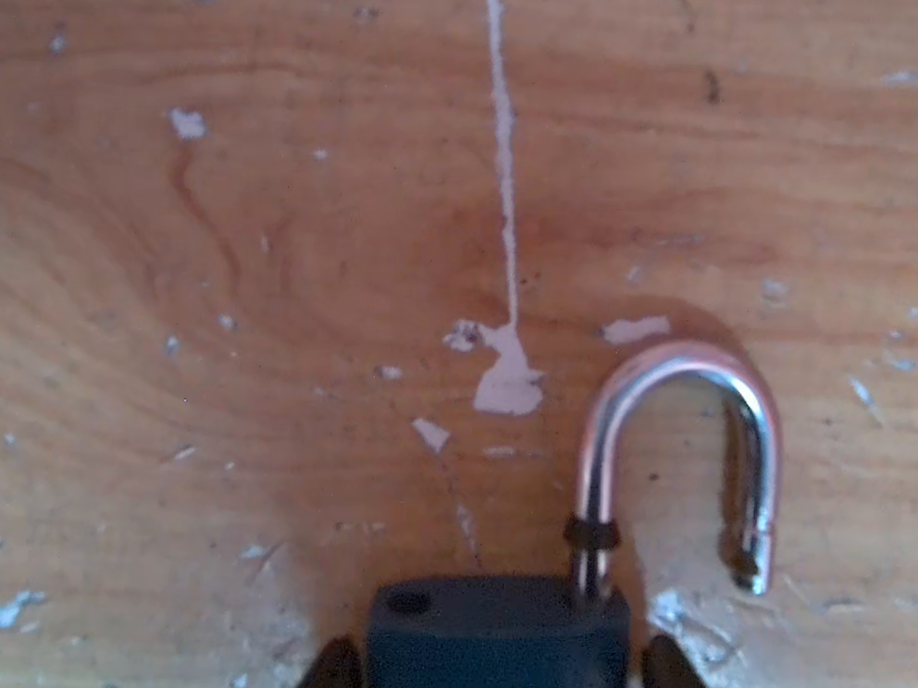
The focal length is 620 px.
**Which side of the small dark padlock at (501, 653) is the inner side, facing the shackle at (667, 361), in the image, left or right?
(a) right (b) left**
a

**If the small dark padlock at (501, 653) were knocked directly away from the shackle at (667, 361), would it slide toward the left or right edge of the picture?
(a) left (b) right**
a

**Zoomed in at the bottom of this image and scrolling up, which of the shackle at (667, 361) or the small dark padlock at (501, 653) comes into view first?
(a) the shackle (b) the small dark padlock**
b

